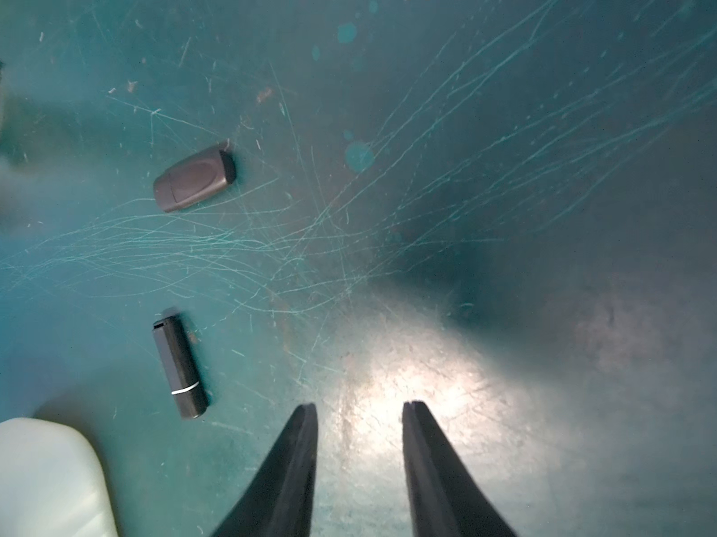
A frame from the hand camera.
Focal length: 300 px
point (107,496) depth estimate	24.1cm
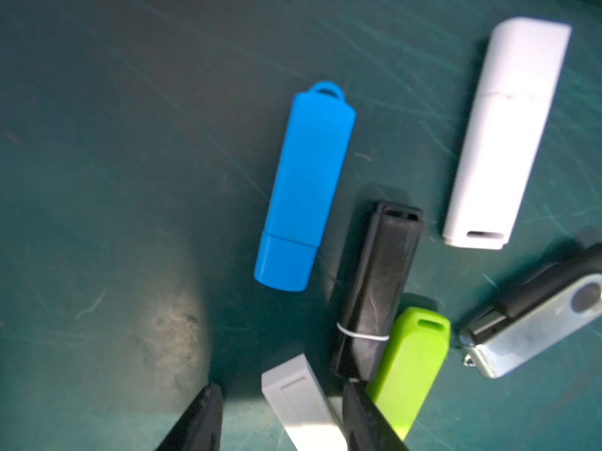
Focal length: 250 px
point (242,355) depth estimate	8.9cm
